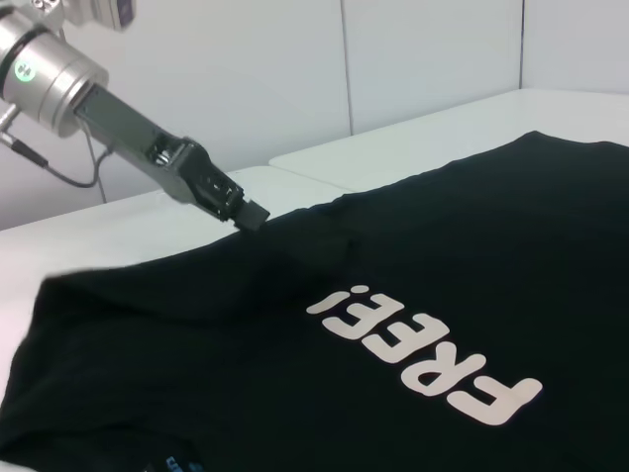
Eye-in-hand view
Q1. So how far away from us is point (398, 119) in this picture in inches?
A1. 40.2 inches

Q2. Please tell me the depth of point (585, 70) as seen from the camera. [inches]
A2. 41.1 inches

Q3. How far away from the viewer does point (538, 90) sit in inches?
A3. 44.4 inches

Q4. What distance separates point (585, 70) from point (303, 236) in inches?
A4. 29.0 inches

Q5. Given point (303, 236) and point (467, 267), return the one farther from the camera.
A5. Point (303, 236)

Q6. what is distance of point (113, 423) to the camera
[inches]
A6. 13.3 inches

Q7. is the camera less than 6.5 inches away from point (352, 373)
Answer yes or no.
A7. No

